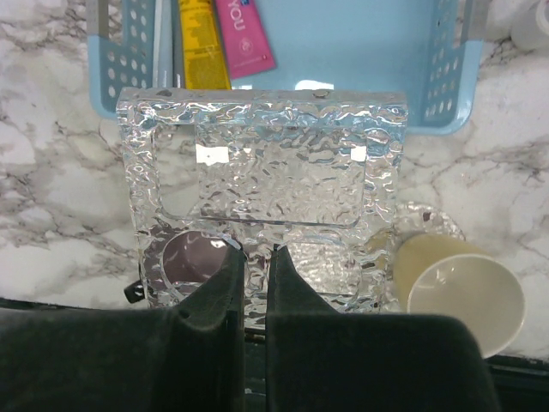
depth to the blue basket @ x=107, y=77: 28 centimeters
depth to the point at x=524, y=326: 33 centimeters
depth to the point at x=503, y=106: 31 centimeters
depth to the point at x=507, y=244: 32 centimeters
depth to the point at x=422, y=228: 33 centimeters
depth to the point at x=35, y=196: 39 centimeters
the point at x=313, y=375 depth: 3 centimeters
